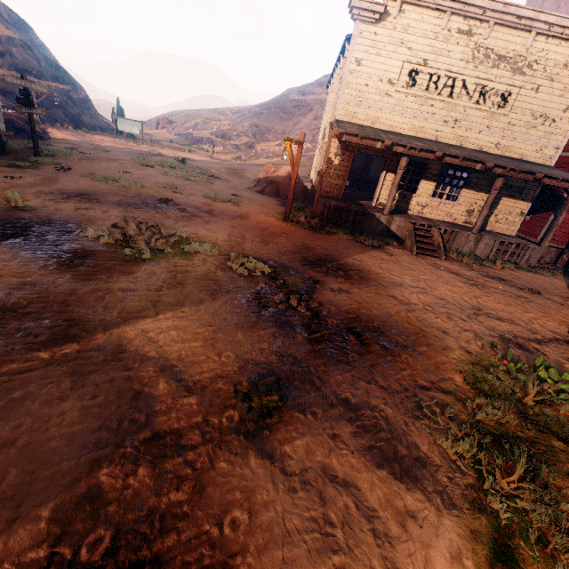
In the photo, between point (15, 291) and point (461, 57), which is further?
point (461, 57)

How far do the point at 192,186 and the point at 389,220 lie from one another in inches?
398

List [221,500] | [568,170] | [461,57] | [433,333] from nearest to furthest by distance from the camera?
[221,500] → [433,333] → [461,57] → [568,170]

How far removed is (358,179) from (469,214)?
9.03m

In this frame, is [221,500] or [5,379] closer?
[221,500]

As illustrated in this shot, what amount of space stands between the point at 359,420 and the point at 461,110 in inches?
557

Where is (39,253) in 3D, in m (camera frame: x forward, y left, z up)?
(5.44, 4.68, 0.59)

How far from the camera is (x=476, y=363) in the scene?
5.05m

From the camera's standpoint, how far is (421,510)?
266 cm

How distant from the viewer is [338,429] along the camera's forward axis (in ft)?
10.8

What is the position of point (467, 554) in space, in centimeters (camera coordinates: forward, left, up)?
(241, -155, -229)

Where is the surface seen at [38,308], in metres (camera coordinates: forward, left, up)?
(4.11, 3.55, -0.35)

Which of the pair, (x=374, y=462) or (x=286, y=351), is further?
(x=286, y=351)

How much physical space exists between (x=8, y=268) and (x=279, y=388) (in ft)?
16.3

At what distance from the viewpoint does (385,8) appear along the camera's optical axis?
10688 mm

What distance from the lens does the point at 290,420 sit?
3.28 meters

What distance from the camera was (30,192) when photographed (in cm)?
872

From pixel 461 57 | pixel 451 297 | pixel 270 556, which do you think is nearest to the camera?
pixel 270 556

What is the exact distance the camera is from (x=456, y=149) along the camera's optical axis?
11.6m

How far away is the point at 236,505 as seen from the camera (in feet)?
7.93

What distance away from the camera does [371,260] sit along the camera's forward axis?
934cm

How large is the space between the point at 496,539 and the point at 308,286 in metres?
4.83

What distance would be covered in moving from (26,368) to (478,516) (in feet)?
16.3
